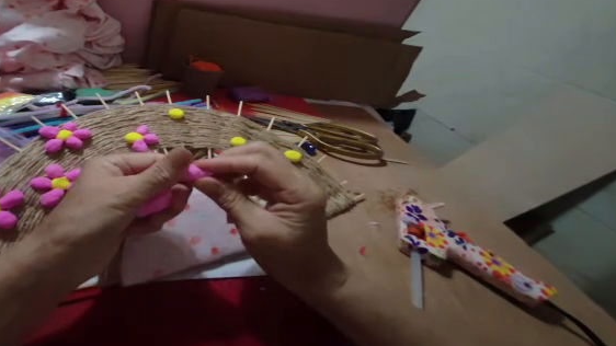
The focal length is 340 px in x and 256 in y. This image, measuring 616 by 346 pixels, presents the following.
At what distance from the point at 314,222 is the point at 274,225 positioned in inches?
0.98

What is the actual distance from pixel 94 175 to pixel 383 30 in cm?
64.0

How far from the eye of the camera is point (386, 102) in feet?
2.529

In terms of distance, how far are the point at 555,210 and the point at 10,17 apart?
1699 mm

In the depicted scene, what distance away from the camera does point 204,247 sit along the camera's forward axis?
315 mm

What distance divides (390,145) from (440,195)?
1273mm

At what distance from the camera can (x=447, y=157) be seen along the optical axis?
5.742 ft

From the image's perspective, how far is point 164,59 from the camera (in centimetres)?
53.8

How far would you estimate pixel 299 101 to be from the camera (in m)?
0.650

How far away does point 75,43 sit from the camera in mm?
371

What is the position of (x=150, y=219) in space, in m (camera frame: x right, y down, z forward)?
(-0.103, 0.046, 0.235)

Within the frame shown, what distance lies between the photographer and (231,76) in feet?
1.970

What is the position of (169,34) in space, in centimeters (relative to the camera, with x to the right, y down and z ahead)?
(-21.6, -30.2, 50.0)

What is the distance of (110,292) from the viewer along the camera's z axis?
267 mm

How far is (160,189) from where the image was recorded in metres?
0.215

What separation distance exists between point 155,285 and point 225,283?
5.9 cm

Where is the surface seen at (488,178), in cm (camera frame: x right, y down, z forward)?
(61.9, -0.8, 164.0)

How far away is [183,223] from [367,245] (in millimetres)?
188
